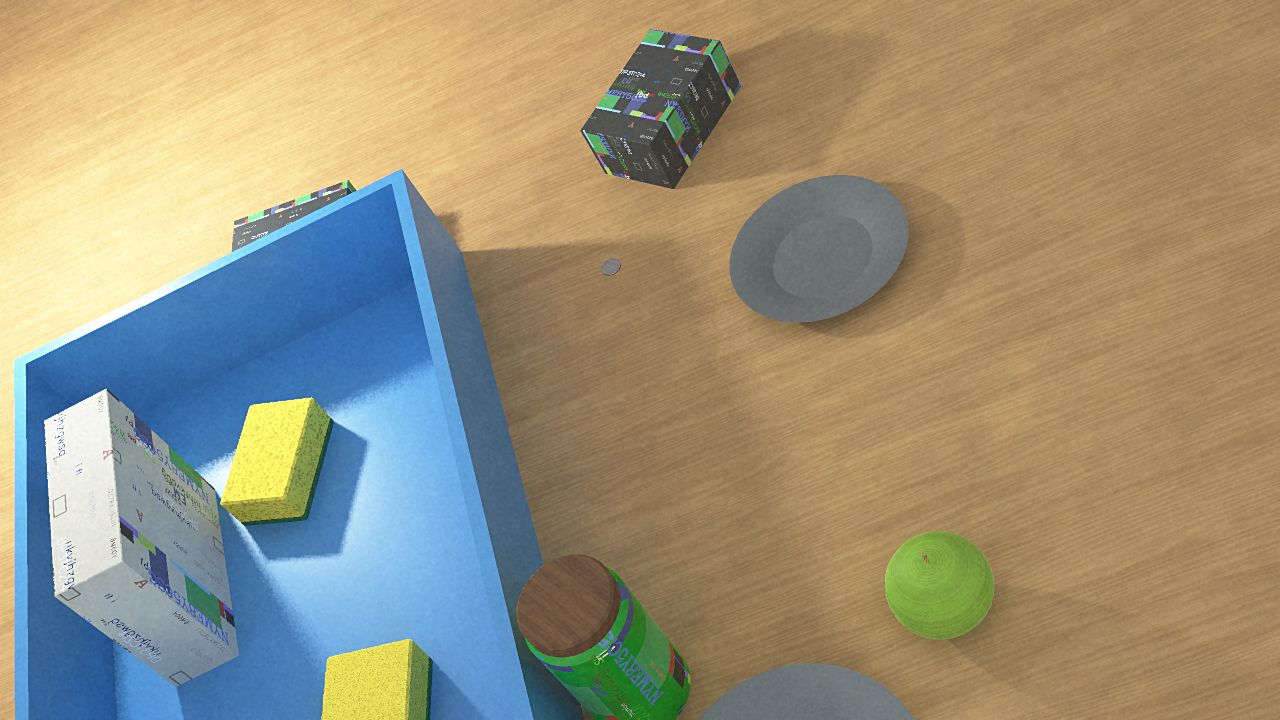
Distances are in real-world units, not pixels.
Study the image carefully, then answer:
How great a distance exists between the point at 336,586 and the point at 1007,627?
557 mm

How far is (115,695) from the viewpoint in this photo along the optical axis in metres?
1.43

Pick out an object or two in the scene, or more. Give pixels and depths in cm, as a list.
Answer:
- jar [601,642]: 112.3 cm
- sponge [278,462]: 145.9 cm

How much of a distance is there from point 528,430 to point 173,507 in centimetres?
30.2

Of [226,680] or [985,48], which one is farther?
[985,48]

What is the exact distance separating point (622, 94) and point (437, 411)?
0.33m

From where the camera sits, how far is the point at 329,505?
4.796 ft

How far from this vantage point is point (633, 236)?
4.977ft

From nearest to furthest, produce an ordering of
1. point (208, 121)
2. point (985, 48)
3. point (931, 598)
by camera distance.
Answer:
point (931, 598), point (985, 48), point (208, 121)

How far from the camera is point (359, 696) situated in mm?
1286

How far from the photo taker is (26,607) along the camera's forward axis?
1.36 metres

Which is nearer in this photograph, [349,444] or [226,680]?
[226,680]

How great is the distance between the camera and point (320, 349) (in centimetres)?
157.9

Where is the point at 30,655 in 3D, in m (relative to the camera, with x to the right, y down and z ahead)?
(-0.477, 0.231, 1.330)

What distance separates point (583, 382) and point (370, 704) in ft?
1.07

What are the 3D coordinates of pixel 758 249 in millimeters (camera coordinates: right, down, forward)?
(100, -93, 1438)

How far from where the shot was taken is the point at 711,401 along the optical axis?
54.17 inches

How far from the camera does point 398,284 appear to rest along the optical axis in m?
1.58
